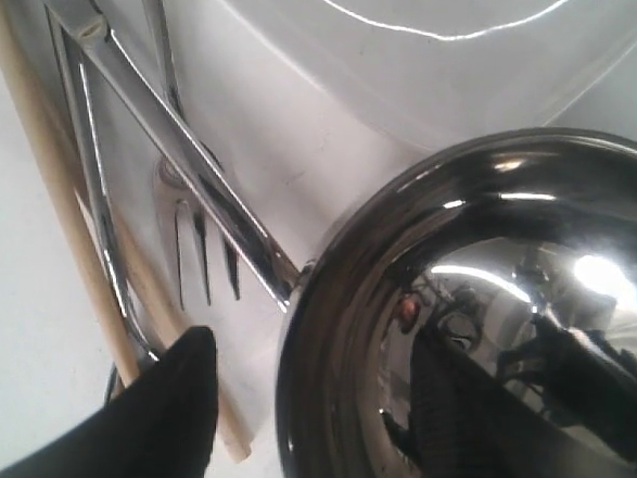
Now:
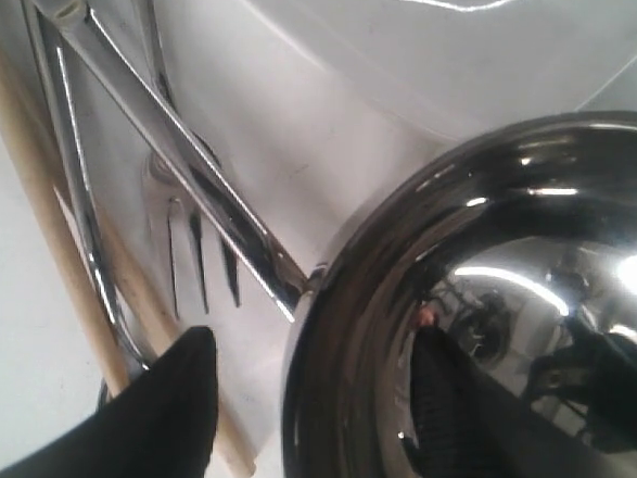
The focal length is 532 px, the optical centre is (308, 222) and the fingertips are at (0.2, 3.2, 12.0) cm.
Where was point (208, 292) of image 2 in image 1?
[211, 287]
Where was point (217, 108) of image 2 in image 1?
[223, 120]
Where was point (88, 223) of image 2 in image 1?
[104, 222]
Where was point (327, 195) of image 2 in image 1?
[319, 199]
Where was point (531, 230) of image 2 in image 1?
[498, 232]
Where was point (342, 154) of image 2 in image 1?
[334, 163]
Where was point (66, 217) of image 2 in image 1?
[84, 215]
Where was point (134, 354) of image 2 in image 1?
[142, 343]
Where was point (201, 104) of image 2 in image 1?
[208, 117]
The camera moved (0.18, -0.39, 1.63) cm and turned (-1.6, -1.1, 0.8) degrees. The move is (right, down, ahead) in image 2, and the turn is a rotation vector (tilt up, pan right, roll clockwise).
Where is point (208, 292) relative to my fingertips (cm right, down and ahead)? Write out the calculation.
In image 1: (211, 287)
Lens distortion: small
Without the rotation = (211, 287) rotated by (1.6, 1.1, -0.8) degrees = (223, 273)
Parallax in y = 273 - 292 = -19 px
Pixels from centre = 273 - 222 = 51 px
Depth = (focal length * move down - pixels from centre * move ahead) / parallax = (532 * (-0.39) - 51 * 1.63) / (-19) = (-207.48 - 83.13) / (-19) = -290.61 / (-19) = 15.3 cm
Right of the camera = (x - centre x) * depth / focal length = (208 - 308) * 15.3 / 532 = -2.9 cm
Down from the camera = (y - centre y) * depth / focal length = (292 - 222) * 15.3 / 532 = 2.0 cm
Offset = (right, down, depth) - fingertips = (-2.9, 2.0, 15.3) - (0.2, 3.2, 12.0) = (-3.1, -1.2, 3.3) cm
Between the fingers? no
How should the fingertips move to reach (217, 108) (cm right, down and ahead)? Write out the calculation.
In image 1: (223, 120)
Lens distortion: small
Without the rotation = (223, 120) rotated by (1.6, 1.1, -0.8) degrees = (231, 106)
Parallax in x = 231 - 217 = 14 px
Pixels from centre = 231 - 308 = -77 px
Depth = (focal length * move right - pixels from centre * move ahead) / parallax = (532 * 0.18 - (-77) * 1.63) / 14 = (95.76 - (-125.51)) / 14 = 221.27 / 14 = 15.8 cm
Right of the camera = (x - centre x) * depth / focal length = (217 - 308) * 15.8 / 532 = -2.7 cm
Down from the camera = (y - centre y) * depth / focal length = (108 - 222) * 15.8 / 532 = -3.4 cm
Offset = (right, down, depth) - fingertips = (-2.7, -3.4, 15.8) - (0.2, 3.2, 12.0) = (-2.9, -6.6, 3.8) cm
Between the fingers? no
